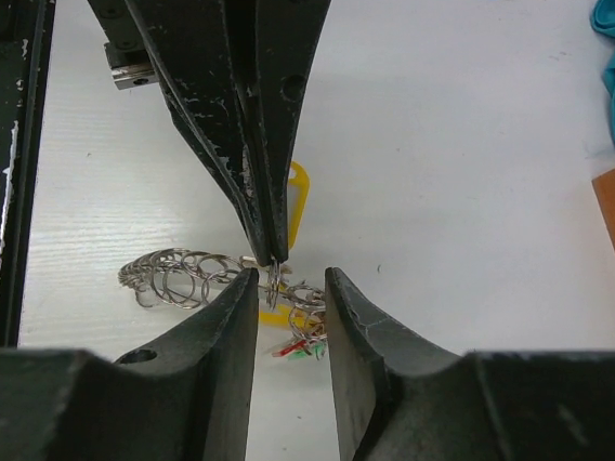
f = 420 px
Query: Give an estimate of the distance between pixel 82,439 and pixel 343,39. Use cm. Reply in plain English.
Result: I'd say 38.0 cm.
Query: Give an estimate of the distance between pixel 435,45 and pixel 605,364. Use cm. Reply in plain English.
Result: I'd say 39.9 cm.
Query: Give an estimate of the distance between pixel 54,179 and pixel 106,229. Use cm. Reply in plain English.
Result: I'd say 5.2 cm.
Query: Which is the more faraway one, pixel 106,229 or pixel 343,39? Reply in plain English.
Result: Pixel 343,39.
Query: Range to pixel 82,439 (cm)? Reply in plain English.
Result: Estimated at 3.2 cm.
